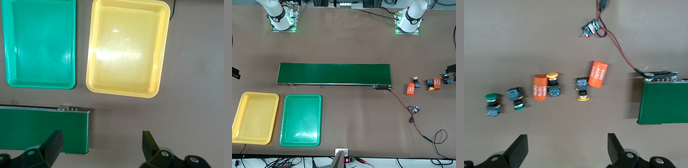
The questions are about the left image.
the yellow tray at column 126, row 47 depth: 19.5 inches
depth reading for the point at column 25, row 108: 18.2 inches
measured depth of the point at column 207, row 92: 20.4 inches
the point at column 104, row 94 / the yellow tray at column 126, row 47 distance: 7.6 inches
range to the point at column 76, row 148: 18.7 inches
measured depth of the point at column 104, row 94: 20.5 inches
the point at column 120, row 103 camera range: 20.7 inches
